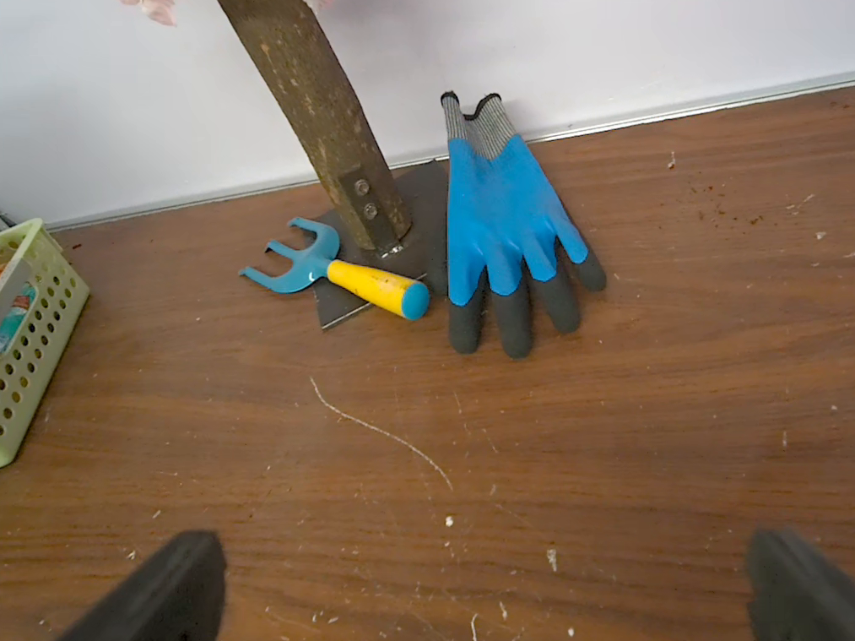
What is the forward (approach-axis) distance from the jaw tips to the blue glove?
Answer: 31.5 cm
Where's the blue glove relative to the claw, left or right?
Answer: right
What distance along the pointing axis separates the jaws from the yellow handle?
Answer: 28.8 cm
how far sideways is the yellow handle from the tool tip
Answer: 5.5 cm to the left
